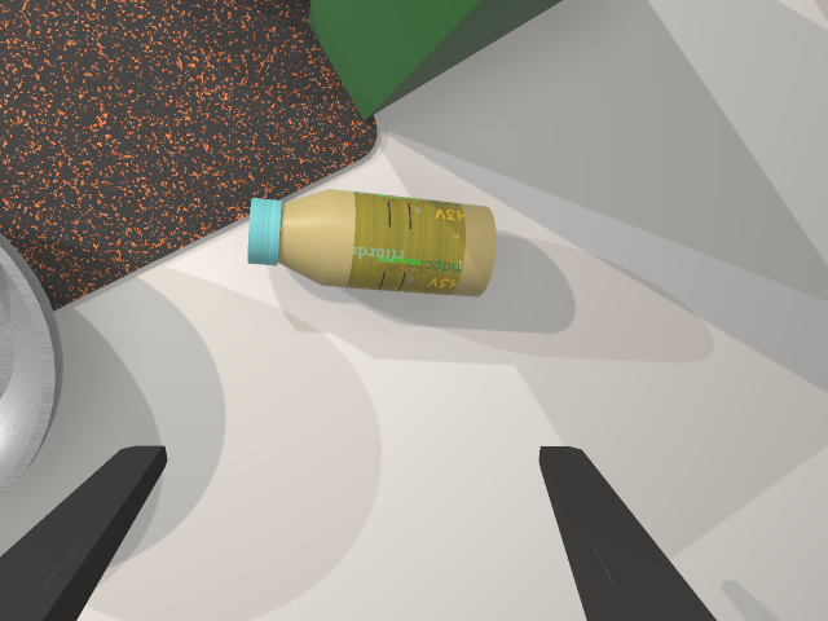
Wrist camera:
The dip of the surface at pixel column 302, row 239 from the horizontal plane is 24 deg.
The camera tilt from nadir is 16 deg.
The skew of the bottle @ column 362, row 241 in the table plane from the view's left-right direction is 6 deg.
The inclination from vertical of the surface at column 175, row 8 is 90 deg.
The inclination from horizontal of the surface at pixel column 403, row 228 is 22 deg.
